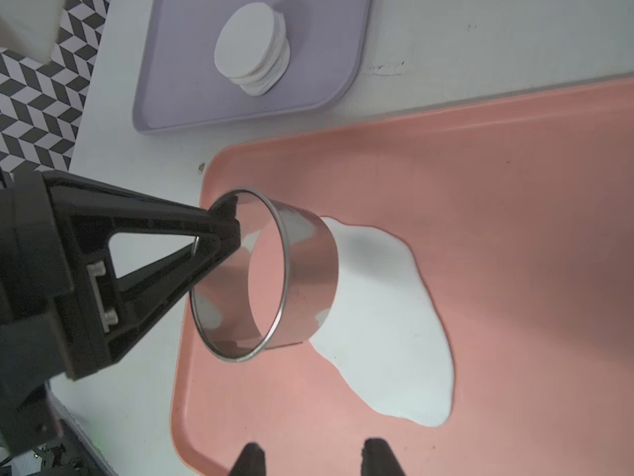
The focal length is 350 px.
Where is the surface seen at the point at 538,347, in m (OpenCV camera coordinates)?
(0.117, 0.055, 0.194)

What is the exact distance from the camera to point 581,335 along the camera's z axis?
0.187 meters

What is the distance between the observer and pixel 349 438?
23.4cm

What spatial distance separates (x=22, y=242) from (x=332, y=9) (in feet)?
0.961

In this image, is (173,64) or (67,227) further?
(173,64)

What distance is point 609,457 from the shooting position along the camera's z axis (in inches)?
6.88

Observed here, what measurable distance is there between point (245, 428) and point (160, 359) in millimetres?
129

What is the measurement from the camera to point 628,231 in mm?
186

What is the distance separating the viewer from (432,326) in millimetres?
214

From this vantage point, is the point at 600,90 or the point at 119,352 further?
the point at 600,90

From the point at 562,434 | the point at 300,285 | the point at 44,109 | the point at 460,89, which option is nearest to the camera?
the point at 300,285

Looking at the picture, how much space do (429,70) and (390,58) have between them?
0.034 m

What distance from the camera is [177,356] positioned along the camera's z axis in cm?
30.8

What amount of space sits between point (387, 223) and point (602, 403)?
14.2 cm

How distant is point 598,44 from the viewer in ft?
0.678

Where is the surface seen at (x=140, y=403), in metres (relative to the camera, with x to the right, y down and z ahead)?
(-0.193, 0.170, 0.352)

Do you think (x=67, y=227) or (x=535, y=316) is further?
(x=535, y=316)

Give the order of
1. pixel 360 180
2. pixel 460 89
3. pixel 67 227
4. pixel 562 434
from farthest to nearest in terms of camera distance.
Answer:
pixel 360 180
pixel 460 89
pixel 562 434
pixel 67 227

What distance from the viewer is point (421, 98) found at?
25.1cm

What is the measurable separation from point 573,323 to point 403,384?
0.093 m

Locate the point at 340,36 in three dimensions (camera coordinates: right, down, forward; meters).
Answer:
(0.018, -0.153, 0.292)

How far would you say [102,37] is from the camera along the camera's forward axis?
539mm

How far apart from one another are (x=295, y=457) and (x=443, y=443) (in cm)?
10.9
